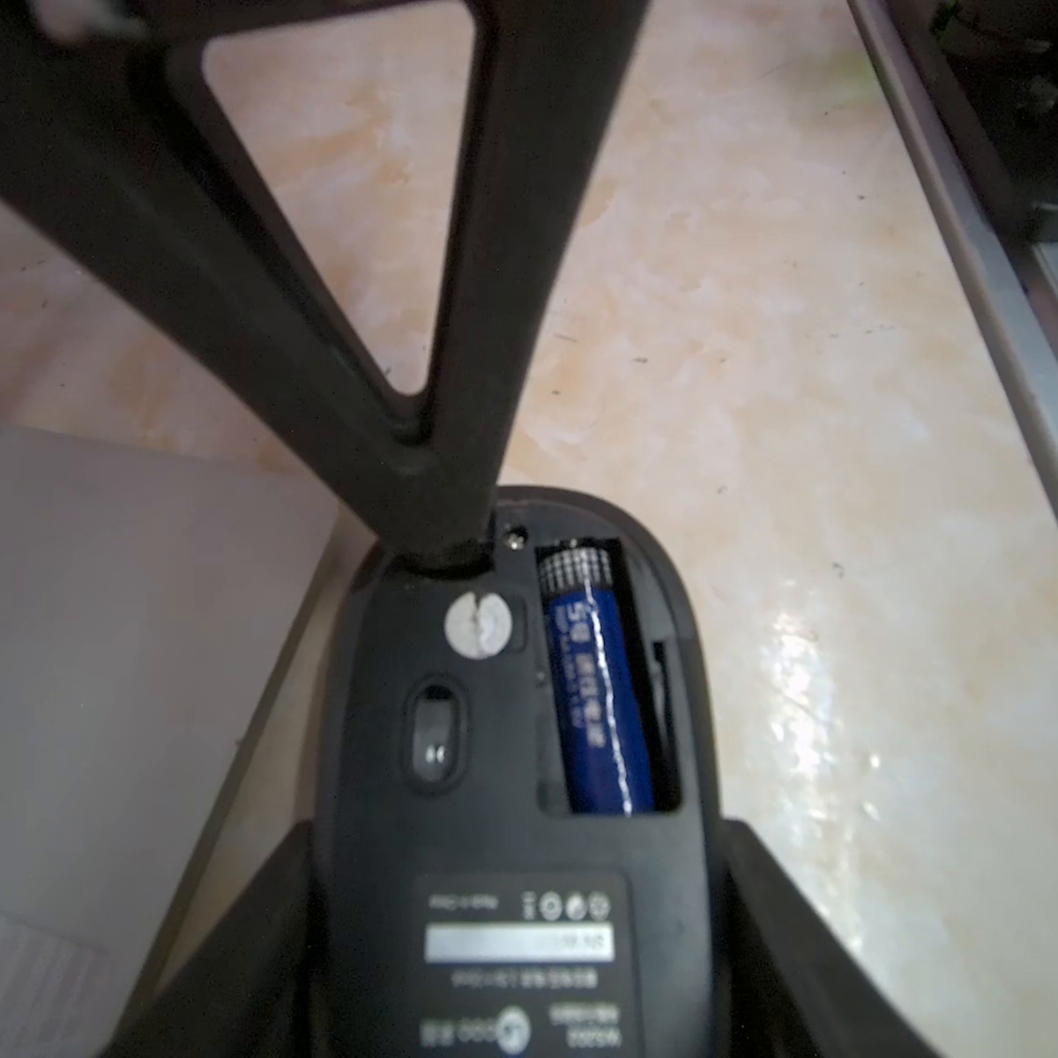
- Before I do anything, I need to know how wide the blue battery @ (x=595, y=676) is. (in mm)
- 11 mm
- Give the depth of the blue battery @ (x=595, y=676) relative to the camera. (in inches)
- 3.3 in
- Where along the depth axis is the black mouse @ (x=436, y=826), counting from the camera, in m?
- 0.076 m
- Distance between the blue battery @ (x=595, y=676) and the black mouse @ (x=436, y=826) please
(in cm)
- 2.8 cm
